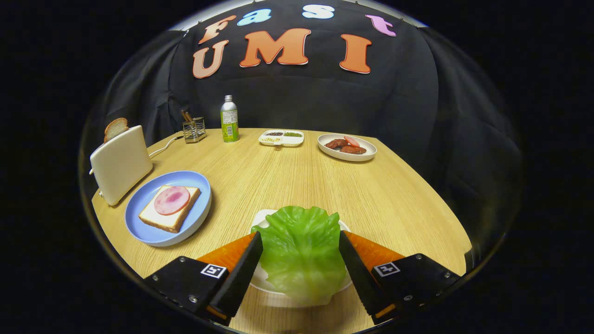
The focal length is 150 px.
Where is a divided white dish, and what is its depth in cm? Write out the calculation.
Pixel: (281, 138)
Edge pixels: (259, 136), (304, 139)
Span in the image = sqrt((304 - 259)**2 + (139 - 136)**2) = 45 px
True span ~ 17.3 cm
Depth = focal length * true span / span in the image = 150 * 17.3 / 45 = 57.7 cm
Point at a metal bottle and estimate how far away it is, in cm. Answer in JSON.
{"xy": [229, 119], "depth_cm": 47.8}
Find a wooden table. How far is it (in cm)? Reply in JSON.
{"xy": [297, 181], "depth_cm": 33.0}
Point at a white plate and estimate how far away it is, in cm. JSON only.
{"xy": [366, 155], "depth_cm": 41.1}
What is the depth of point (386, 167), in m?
0.409
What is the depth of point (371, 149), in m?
0.479
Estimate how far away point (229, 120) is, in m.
0.479
